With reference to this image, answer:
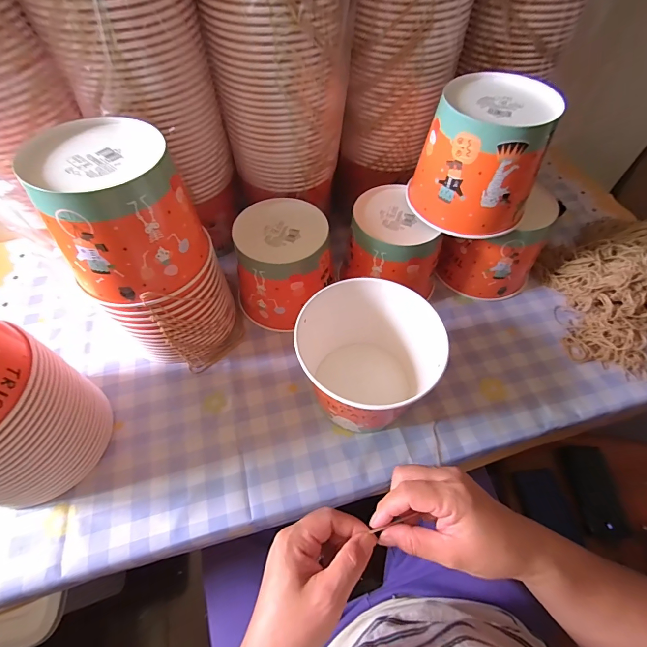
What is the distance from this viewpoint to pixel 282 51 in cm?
38.5

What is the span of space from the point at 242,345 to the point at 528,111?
0.469 meters

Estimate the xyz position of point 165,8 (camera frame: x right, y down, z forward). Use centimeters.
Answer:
(-15.5, -30.8, 34.2)

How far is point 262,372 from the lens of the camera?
505 mm

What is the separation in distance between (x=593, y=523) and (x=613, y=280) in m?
0.461

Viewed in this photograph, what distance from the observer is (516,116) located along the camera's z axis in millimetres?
391

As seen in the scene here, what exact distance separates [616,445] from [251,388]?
2.563 feet

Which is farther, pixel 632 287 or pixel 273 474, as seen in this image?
pixel 632 287

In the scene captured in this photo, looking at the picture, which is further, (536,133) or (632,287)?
(632,287)

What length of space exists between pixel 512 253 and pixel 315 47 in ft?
1.209

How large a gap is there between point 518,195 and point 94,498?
628 mm

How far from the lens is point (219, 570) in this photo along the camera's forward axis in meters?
0.516

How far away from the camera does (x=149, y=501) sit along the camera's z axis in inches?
16.27

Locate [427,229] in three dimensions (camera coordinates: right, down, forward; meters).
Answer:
(0.143, -0.129, 0.482)

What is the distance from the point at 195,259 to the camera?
41.5 cm

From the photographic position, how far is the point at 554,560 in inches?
10.74

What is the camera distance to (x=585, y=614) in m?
0.280

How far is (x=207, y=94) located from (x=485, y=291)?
49.2cm

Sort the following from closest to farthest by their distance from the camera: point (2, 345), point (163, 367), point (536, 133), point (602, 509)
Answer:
point (2, 345), point (536, 133), point (163, 367), point (602, 509)

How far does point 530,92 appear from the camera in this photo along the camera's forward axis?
41.4 cm

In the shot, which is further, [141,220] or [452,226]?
[452,226]

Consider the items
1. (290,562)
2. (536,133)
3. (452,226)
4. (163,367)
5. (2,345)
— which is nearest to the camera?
(290,562)

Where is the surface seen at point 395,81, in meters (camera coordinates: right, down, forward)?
(0.094, -0.315, 0.455)
